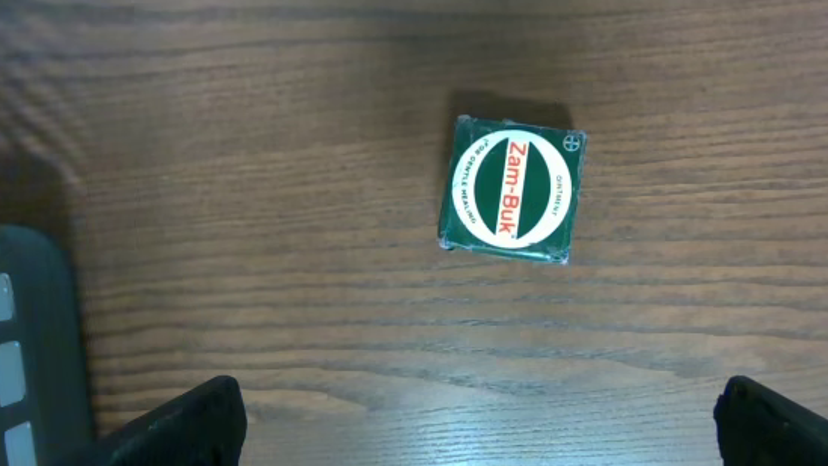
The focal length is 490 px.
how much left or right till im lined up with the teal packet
I'd say 17 millimetres to the right.
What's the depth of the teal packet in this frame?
230 millimetres from the camera.
